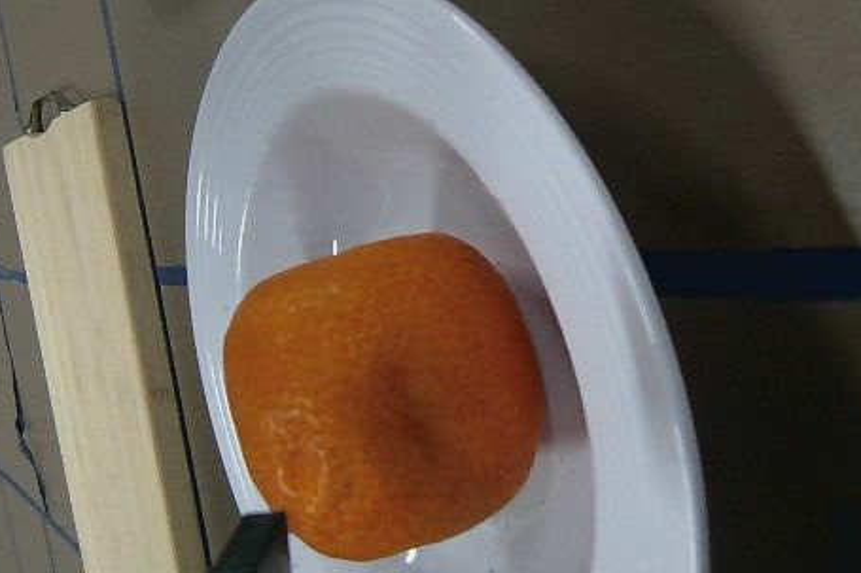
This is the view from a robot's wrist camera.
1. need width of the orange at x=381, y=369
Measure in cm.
Around 6.7 cm
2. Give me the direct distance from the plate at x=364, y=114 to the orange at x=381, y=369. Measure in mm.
Around 75 mm
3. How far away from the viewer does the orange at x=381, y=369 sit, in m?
Around 0.175 m
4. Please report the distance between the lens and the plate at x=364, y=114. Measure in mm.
Around 223 mm
